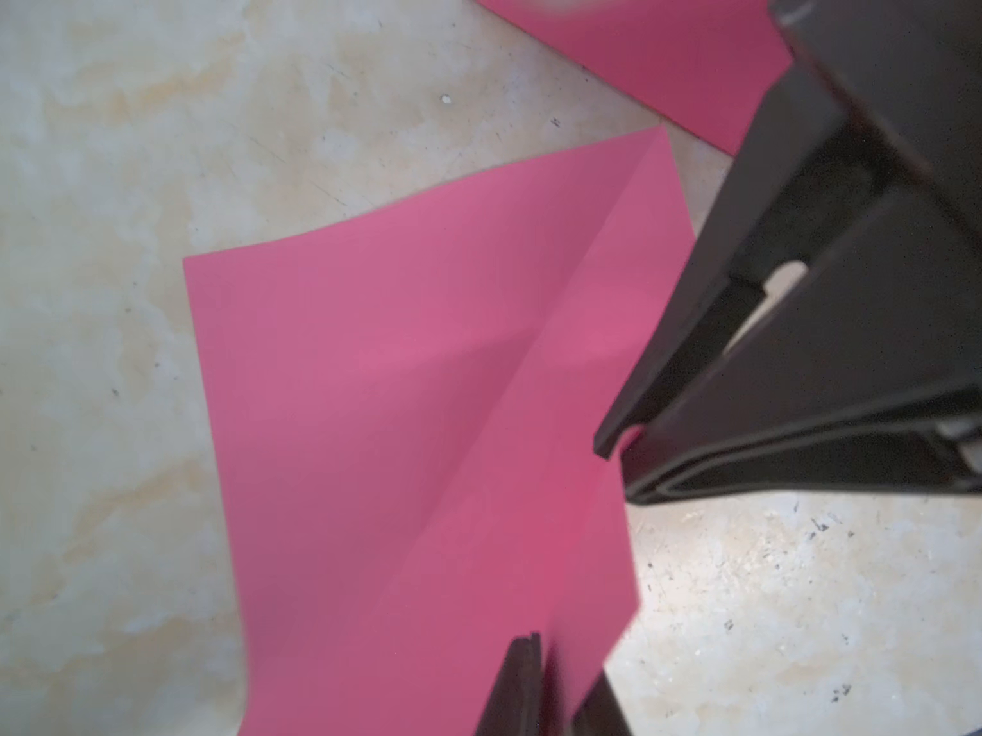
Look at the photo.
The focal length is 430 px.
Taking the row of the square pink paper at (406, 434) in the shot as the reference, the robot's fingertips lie below it.
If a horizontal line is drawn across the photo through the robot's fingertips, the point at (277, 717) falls below it.
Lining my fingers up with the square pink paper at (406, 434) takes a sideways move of 47 millimetres left.
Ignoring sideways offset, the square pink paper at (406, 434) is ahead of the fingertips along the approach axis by 74 millimetres.
